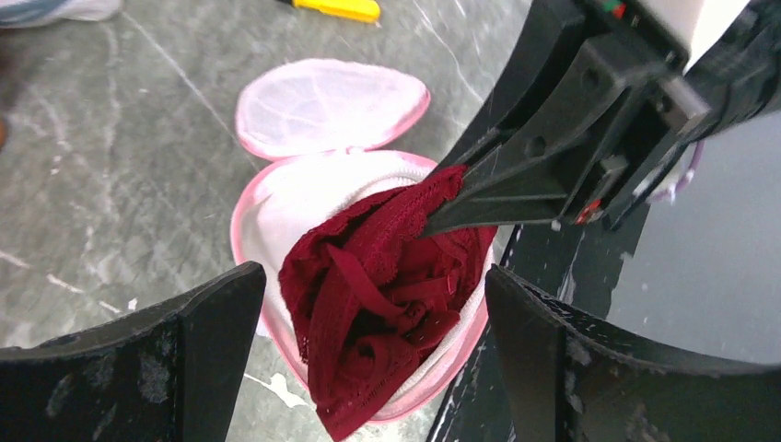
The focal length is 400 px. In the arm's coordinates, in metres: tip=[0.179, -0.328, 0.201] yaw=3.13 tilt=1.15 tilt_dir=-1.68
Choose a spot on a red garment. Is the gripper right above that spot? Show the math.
Red garment: at (378, 283)
Going straight down, the gripper lands at: (368, 273)
Error right in the image ≈ 0.005 m
Error up in the image ≈ -0.003 m
Image right, in the arm's axes = (cos(yaw), sin(yaw)) = (cos(3.13), sin(3.13)) = (-1.000, 0.012)
Image up, in the arm's axes = (-sin(yaw), cos(yaw)) = (-0.012, -1.000)
Move = error right · image right + error up · image up = 0.005 · (-1.000, 0.012) + (-0.003) · (-0.012, -1.000) = (-0.005, 0.003) m
Goal = tip + move = (0.179, -0.328) + (-0.005, 0.003) = (0.174, -0.325) m
Distance to move = √((-0.005)² + 0.003²) = 0.006 m
Lined up (within 0.02 m)? 0.006 < 0.02, so yes
